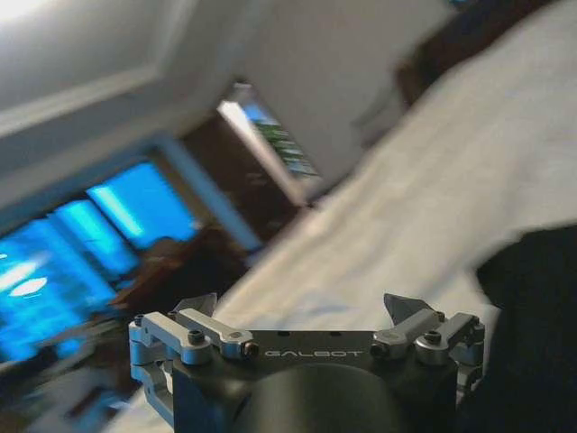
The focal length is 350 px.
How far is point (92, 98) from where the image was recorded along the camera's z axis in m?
3.176

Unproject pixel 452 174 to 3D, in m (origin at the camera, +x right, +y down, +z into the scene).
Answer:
(0.231, -0.061, 0.484)

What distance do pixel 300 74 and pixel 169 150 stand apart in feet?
6.280

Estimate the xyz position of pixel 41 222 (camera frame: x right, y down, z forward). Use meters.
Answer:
(-2.446, 0.033, 3.515)

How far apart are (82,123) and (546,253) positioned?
393.4 centimetres

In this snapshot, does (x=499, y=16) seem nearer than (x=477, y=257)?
No

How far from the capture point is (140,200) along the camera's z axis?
425.1 cm

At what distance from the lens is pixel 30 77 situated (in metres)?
2.541

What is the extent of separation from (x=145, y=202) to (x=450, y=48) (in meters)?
3.552

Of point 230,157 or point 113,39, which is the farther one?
point 230,157

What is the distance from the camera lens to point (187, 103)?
4.661m

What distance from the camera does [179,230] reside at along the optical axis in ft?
14.818

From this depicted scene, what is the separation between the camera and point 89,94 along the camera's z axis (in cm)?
317.0

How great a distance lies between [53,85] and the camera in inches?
112.15

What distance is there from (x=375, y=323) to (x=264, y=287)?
10.63 inches

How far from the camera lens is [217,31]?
376.1cm

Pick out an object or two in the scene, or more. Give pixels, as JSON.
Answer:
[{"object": "black shirt", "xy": [532, 335]}]

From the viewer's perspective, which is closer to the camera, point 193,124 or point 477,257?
point 477,257
